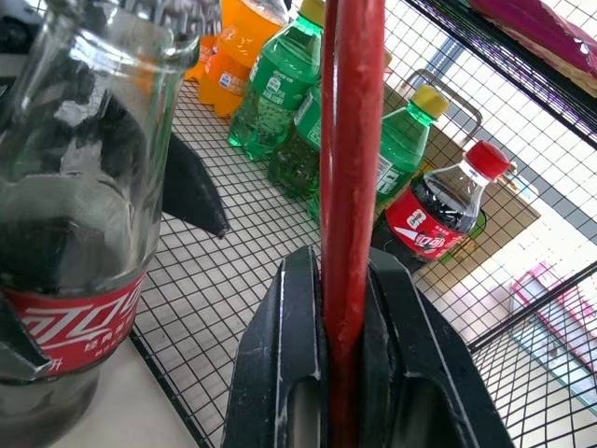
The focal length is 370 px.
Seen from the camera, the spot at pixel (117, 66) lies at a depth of 9 cm.
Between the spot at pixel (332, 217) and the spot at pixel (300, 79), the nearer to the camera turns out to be the spot at pixel (332, 217).
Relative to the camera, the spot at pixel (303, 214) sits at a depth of 39 cm.
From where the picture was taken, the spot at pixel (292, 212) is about 38 cm away.
